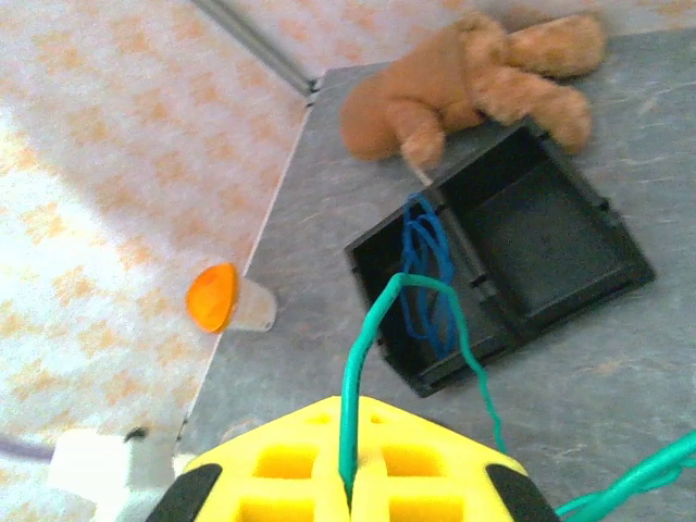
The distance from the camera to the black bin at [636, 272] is 35 cm.
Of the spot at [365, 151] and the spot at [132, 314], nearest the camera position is the spot at [365, 151].
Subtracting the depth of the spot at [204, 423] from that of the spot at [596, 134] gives -23 cm.
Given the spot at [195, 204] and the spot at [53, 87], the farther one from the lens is the spot at [195, 204].
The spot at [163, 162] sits 66 cm from the camera.
